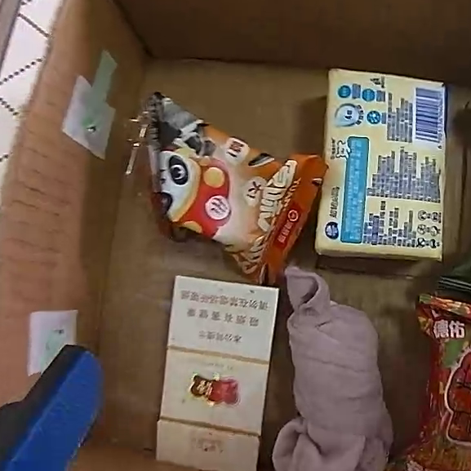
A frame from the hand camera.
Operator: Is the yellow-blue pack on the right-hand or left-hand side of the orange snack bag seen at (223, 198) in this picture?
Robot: right
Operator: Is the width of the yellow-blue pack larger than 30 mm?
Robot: yep
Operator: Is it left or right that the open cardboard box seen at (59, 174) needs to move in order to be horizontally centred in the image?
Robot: right
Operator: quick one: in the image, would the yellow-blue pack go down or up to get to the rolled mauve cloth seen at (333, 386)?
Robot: down
